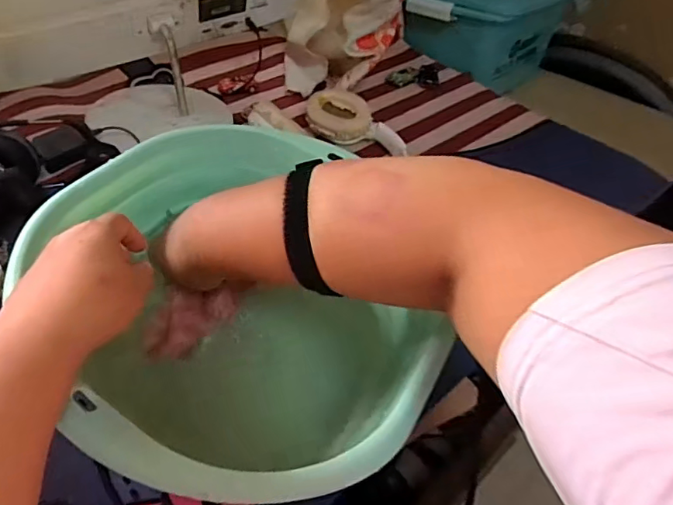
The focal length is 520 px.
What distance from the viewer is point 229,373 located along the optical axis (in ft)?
1.575

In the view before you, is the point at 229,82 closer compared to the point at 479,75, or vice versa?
the point at 229,82

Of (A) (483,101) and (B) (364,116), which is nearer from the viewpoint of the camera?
(B) (364,116)

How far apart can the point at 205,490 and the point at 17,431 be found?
0.398 ft

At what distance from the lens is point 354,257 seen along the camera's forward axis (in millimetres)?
330

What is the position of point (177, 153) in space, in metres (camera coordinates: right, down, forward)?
(-0.157, -0.097, 0.486)

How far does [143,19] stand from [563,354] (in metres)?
0.617

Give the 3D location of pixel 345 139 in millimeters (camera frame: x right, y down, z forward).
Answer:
(9, -161, 728)

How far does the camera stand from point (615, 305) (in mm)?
238

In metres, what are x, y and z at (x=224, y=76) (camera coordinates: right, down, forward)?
(-0.180, -0.285, 0.793)

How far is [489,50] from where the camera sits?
36.91 inches

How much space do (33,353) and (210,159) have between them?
295 millimetres

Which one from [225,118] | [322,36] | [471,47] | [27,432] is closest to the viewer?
[27,432]

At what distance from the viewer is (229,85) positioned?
0.784 metres

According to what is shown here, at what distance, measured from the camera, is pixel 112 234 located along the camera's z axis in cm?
32.7

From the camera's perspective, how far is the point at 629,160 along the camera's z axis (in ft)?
2.848

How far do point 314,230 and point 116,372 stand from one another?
0.806 ft

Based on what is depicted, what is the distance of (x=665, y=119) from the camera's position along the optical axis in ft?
4.002

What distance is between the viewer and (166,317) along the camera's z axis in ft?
1.564

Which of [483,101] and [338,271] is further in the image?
[483,101]

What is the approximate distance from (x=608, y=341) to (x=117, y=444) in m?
0.258

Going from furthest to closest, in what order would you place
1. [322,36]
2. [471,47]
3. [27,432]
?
1. [471,47]
2. [322,36]
3. [27,432]

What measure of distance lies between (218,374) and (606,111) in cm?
125.7
